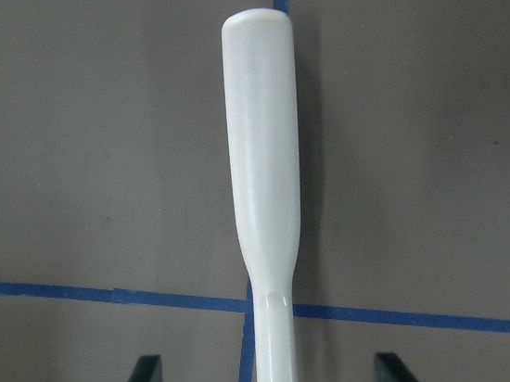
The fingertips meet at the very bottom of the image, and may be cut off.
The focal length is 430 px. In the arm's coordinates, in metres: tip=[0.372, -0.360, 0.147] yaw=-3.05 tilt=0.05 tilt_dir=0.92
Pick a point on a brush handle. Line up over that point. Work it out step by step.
Brush handle: at (258, 53)
Where the gripper would land: (261, 295)
Error right in the image ≈ 0.000 m
Error up in the image ≈ 0.135 m
Image right, in the arm's axes = (cos(yaw), sin(yaw)) = (cos(-3.05), sin(-3.05)) = (-0.996, -0.091)
Image up, in the arm's axes = (-sin(yaw), cos(yaw)) = (0.091, -0.996)
Move = error right × image right + error up × image up = 0.000 × (-0.996, -0.091) + 0.135 × (0.091, -0.996) = (0.012, -0.134) m
Goal = tip + move = (0.372, -0.360) + (0.012, -0.134) = (0.384, -0.494) m
Length of the move = √(0.012² + (-0.134)²) = 0.135 m
Lined up already (within 0.02 m)? 0.135 ≥ 0.02, so no
